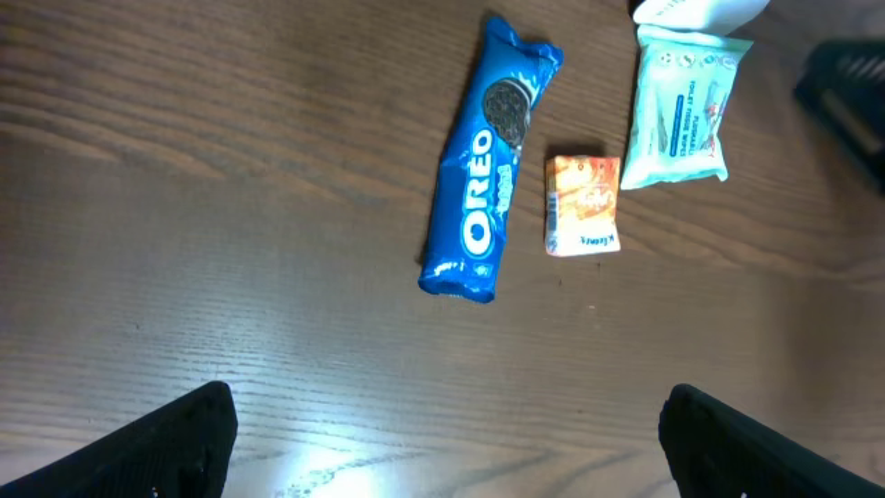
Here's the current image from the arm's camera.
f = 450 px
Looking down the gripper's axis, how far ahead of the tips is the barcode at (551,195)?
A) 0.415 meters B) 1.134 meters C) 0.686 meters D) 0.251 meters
D)
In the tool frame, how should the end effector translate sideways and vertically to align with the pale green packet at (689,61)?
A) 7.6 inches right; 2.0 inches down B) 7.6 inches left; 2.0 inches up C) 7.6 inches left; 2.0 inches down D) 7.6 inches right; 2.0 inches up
D)
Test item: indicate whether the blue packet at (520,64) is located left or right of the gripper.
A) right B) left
A)
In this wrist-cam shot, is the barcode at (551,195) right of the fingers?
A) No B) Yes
B)
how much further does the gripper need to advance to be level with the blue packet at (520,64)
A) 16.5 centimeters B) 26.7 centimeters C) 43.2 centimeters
B)
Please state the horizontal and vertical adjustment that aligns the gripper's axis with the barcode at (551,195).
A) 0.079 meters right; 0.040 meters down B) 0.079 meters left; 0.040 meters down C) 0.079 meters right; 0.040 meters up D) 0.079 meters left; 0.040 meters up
A)
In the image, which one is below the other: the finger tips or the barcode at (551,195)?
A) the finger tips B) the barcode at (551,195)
A)
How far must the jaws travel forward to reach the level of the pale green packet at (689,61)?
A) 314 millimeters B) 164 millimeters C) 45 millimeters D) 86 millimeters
A)
